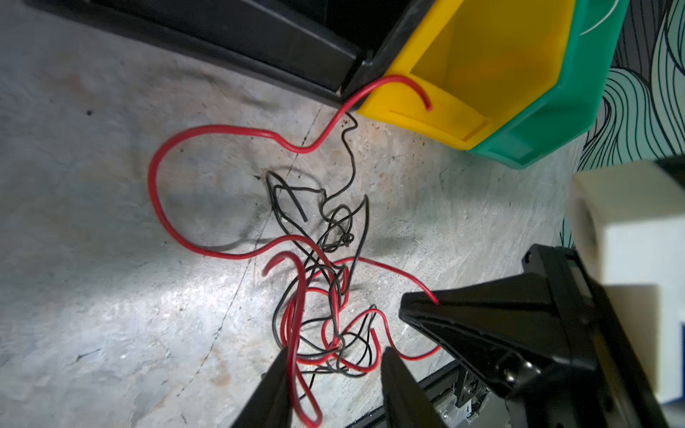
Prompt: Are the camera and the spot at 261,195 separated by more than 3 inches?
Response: yep

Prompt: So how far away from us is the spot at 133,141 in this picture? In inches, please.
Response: about 4.1 inches

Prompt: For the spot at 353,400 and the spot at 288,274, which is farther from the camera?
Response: the spot at 353,400

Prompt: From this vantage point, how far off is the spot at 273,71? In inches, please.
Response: about 3.9 inches

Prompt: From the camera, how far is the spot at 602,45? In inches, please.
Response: about 8.5 inches

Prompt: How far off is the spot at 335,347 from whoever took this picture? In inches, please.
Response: about 7.8 inches

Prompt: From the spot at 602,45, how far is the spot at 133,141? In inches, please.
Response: about 14.3 inches

